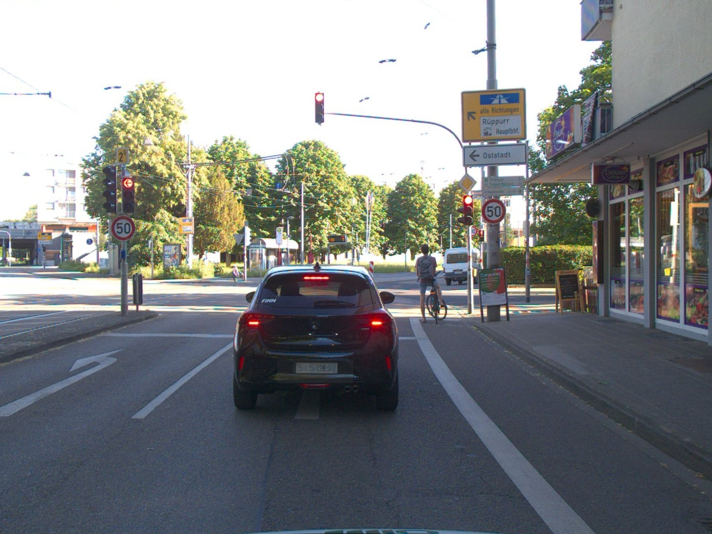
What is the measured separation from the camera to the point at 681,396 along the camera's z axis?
7.35 m

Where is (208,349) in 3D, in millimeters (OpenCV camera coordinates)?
(-2495, 1332, 12142)

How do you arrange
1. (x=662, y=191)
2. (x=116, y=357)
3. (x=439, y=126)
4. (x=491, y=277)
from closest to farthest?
(x=116, y=357), (x=662, y=191), (x=439, y=126), (x=491, y=277)

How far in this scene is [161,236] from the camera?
59189 mm

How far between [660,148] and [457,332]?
17.1 feet

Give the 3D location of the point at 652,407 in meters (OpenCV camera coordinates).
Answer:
(2.85, 1.29, 6.96)

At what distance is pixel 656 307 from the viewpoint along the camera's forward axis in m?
13.8

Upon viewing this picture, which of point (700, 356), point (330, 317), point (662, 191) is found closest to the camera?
point (330, 317)

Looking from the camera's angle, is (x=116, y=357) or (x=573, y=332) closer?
(x=116, y=357)

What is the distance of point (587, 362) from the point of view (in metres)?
9.81

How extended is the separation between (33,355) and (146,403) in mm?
4406

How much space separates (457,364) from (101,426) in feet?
18.3

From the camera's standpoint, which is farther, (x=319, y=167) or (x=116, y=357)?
(x=319, y=167)

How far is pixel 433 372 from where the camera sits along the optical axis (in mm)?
9971

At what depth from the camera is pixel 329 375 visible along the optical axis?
687cm

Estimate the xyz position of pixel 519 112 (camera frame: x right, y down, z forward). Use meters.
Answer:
(3.97, -3.56, 17.44)

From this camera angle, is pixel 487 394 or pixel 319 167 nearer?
pixel 487 394

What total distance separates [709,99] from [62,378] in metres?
8.79

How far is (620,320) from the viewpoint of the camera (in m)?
15.3

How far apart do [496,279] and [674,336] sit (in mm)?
25895

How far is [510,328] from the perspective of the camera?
587 inches

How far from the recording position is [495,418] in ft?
23.1

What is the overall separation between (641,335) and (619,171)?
10.4 ft
